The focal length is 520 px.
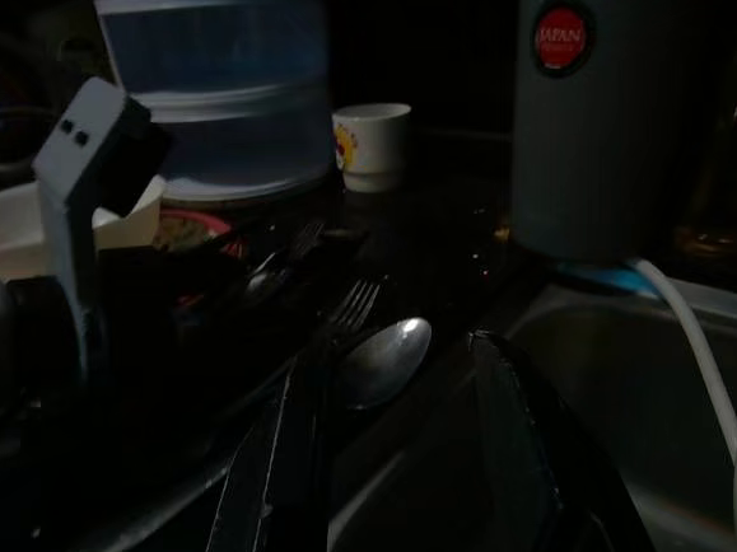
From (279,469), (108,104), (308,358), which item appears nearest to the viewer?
(279,469)

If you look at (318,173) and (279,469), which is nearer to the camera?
(279,469)

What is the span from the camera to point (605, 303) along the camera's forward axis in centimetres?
38.5

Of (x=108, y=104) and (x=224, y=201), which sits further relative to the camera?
(x=224, y=201)

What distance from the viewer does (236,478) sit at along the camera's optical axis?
74mm

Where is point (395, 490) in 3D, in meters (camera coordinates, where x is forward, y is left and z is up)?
(0.263, -0.014, -0.110)

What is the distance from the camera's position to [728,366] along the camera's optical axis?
34.4cm

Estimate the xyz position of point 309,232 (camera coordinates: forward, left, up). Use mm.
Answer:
(416, 48, 37)

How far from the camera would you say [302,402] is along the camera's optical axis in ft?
0.269

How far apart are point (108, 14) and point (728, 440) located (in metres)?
0.643

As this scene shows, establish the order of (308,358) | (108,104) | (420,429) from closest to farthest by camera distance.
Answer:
(308,358), (108,104), (420,429)

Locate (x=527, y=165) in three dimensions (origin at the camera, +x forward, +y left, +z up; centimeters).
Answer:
(38.1, -11.9, 8.3)

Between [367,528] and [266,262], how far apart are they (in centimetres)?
19.0

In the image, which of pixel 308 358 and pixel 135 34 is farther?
pixel 135 34

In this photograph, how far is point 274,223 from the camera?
48.5cm

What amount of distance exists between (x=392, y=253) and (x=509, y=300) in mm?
100

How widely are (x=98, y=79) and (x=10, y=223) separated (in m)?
0.270

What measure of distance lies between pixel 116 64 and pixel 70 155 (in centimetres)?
43.0

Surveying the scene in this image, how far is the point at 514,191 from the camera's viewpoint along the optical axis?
0.409 meters

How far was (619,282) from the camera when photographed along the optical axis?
390 millimetres

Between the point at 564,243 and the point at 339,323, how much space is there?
18.3cm

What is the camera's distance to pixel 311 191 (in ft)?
1.859

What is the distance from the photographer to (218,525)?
68mm
